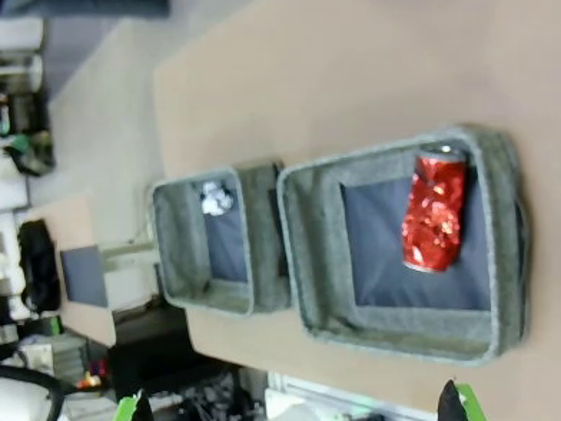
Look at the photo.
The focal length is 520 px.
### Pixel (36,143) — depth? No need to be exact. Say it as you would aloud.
One hundred eighty-eight inches.

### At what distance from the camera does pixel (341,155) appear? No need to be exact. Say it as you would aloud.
Twenty-three inches.

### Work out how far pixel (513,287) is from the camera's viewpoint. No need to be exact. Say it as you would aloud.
Eighteen inches.

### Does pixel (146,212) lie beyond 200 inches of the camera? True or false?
False.

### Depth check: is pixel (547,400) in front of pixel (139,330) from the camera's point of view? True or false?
True.

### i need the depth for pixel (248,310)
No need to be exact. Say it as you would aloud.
Twenty-nine inches.

